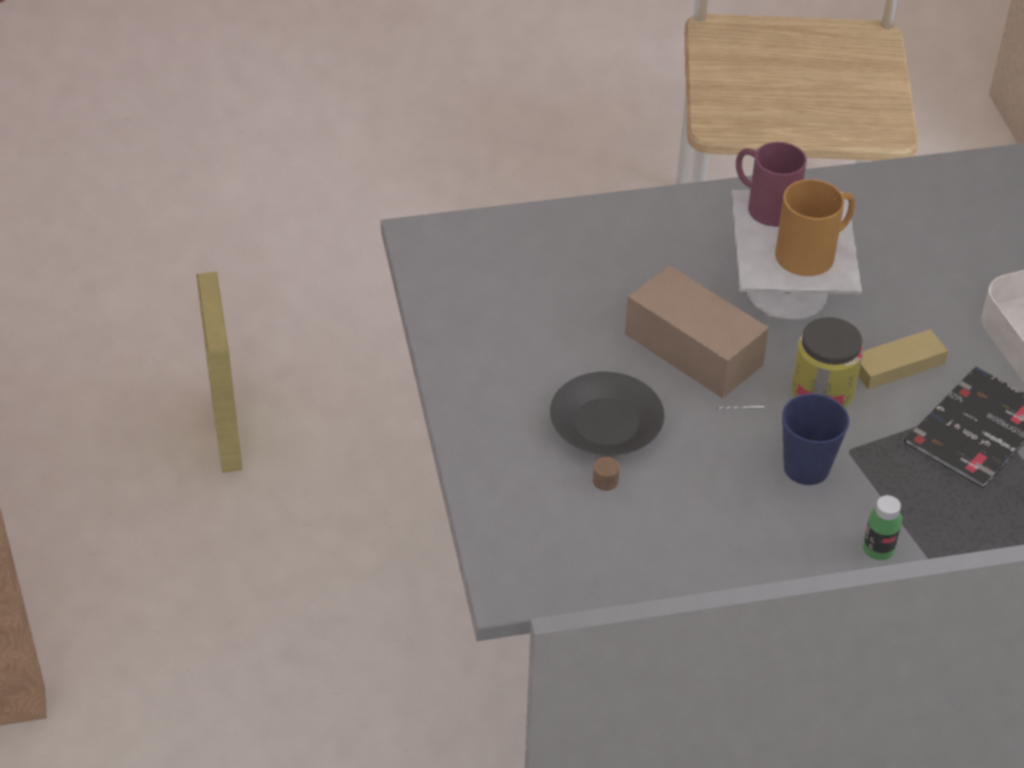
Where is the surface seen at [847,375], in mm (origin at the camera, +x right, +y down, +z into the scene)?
(461, -12, 2809)

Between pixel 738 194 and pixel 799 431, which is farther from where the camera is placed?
pixel 738 194

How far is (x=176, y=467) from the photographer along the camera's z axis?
12.760 feet

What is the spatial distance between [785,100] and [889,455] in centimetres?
132.2

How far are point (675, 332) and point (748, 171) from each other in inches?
67.79

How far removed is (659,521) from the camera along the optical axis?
8.929ft

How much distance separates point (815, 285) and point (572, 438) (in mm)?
415

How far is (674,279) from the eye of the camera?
2.93 m

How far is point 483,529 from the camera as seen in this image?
8.878 ft

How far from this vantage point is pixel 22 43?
4794mm

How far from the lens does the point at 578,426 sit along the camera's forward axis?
2.83 m

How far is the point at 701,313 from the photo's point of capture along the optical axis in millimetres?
2887

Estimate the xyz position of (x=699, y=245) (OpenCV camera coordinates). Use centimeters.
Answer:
(28.5, -21.0, 310.1)

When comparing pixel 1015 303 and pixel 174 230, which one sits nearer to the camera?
pixel 1015 303

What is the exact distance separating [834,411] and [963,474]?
0.20 m

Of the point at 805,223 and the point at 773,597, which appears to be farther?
the point at 805,223

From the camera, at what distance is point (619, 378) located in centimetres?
287.7

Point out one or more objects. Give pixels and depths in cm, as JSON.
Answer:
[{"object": "jar", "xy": [828, 360], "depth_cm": 278.7}, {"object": "book", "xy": [973, 427], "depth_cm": 283.7}]
